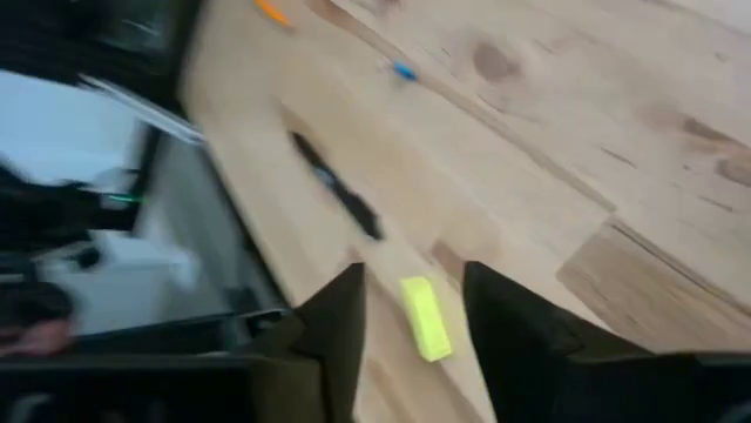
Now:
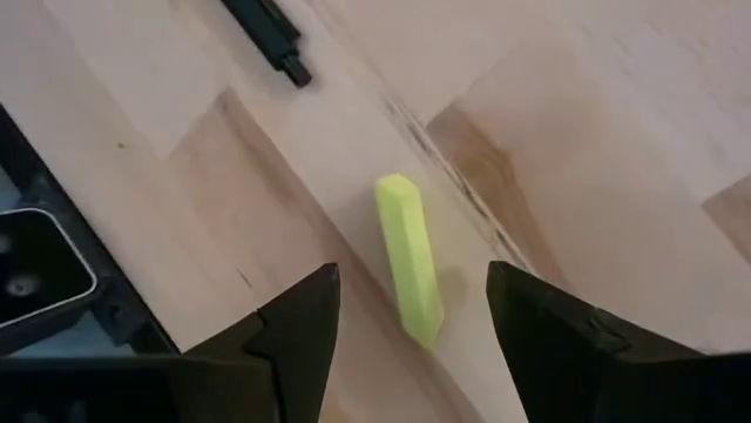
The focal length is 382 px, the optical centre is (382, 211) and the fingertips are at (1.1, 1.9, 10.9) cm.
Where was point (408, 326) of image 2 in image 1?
[421, 350]
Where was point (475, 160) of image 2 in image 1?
[453, 266]
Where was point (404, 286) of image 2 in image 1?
[418, 329]
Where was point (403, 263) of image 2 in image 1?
[416, 317]
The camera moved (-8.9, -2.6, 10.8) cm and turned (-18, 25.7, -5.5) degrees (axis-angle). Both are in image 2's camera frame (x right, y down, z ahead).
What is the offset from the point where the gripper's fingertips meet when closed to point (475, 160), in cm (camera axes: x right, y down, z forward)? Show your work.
Same point in image 1: (453, 266)
Lens distortion: small
Without the rotation = (453, 266) rotated by (18, -25.7, 5.5) degrees = (277, 141)
Parallax in x = 277 − 475 = -198 px
Pixels from centre = 277 − 382 = -105 px
Depth = (focal length × move right − pixels from centre × move ahead) ÷ parallax = (382 × (-8.9) − (-105) × 10.8) ÷ (-198) = (-3399.8 − (-1134)) ÷ (-198) = -2265.8 ÷ (-198) = 11.4 cm
Right of the camera = (x − centre x) × depth ÷ focal length = (475 − 382) × 11.4 ÷ 382 = 2.8 cm
Down from the camera = (y − centre y) × depth ÷ focal length = (160 − 211) × 11.4 ÷ 382 = -1.5 cm
Offset = (right, down, depth) − fingertips = (2.8, -1.5, 11.4) − (1.1, 1.9, 10.9) = (1.7, -3.4, 0.5) cm
Would the fingertips close on that exact spot? no
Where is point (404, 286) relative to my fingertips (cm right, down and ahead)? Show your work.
Same point in image 1: (418, 329)
Lens distortion: small
Without the rotation = (418, 329) rotated by (18, -25.7, 5.5) degrees = (236, 201)
Parallax in x = 236 − 404 = -168 px
Pixels from centre = 236 − 382 = -146 px
Depth = (focal length × move right − pixels from centre × move ahead) ÷ parallax = (382 × (-8.9) − (-146) × 10.8) ÷ (-168) = (-3399.8 − (-1576.8)) ÷ (-168) = -1823 ÷ (-168) = 10.9 cm
Right of the camera = (x − centre x) × depth ÷ focal length = (404 − 382) × 10.9 ÷ 382 = 0.6 cm
Down from the camera = (y − centre y) × depth ÷ focal length = (286 − 211) × 10.9 ÷ 382 = 2.1 cm
Offset = (right, down, depth) − fingertips = (0.6, 2.1, 10.9) − (1.1, 1.9, 10.9) = (-0.5, 0.2, 0.0) cm
Would the fingertips close on that exact spot? yes
